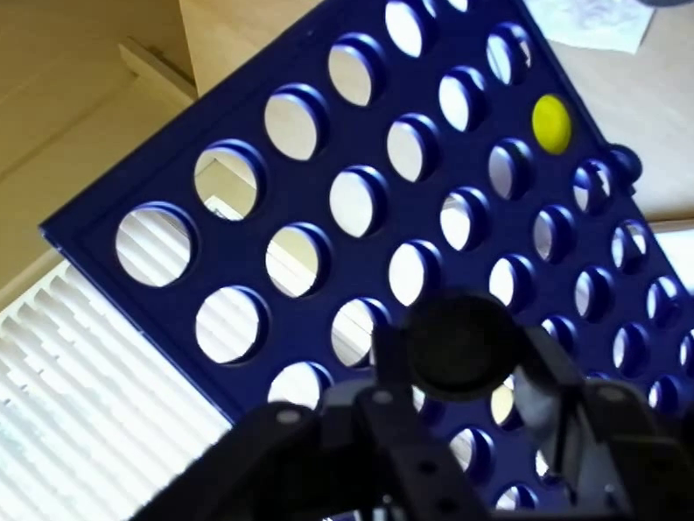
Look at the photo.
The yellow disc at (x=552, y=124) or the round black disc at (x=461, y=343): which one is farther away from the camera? I'd go with the yellow disc.
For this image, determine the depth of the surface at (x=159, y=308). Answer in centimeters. The camera is 19.4 cm from the surface at (x=159, y=308).
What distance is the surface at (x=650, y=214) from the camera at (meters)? Close to 0.382 m.
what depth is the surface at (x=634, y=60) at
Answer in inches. I'd estimate 12.7 in.
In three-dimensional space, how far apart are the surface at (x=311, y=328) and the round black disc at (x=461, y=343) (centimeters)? My estimate is 7.0 cm.
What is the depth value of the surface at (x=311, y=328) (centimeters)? Somewhere near 21.8 cm.
